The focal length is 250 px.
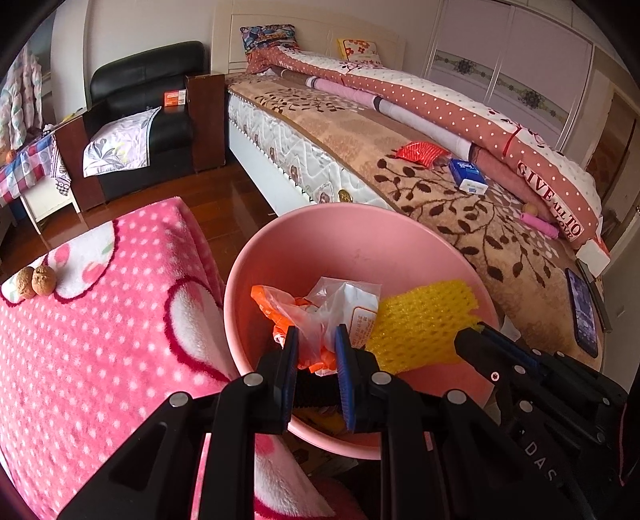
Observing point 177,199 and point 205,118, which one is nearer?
point 177,199

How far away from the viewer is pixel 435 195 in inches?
13.28

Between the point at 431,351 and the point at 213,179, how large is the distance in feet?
4.215

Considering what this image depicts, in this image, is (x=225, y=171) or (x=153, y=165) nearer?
(x=153, y=165)

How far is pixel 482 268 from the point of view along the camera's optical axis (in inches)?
10.88

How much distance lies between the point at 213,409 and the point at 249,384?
0.016 meters

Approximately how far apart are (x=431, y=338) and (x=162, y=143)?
1275 millimetres

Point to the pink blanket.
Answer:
(100, 340)

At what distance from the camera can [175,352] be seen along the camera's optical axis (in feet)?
0.477

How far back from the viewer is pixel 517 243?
28.1 cm

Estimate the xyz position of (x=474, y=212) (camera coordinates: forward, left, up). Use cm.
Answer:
(31.6, -23.9, 9.0)

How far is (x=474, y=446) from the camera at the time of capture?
0.043 metres

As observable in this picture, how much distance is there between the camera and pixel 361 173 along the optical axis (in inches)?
16.05

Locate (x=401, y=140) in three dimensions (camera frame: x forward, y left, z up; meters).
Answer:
(0.449, -0.175, 0.278)

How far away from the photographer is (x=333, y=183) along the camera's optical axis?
1.679 feet

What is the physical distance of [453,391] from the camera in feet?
0.220

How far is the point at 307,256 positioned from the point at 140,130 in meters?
1.160

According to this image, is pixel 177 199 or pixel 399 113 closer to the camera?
pixel 177 199

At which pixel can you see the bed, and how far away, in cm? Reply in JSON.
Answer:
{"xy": [460, 208], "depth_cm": 31.9}
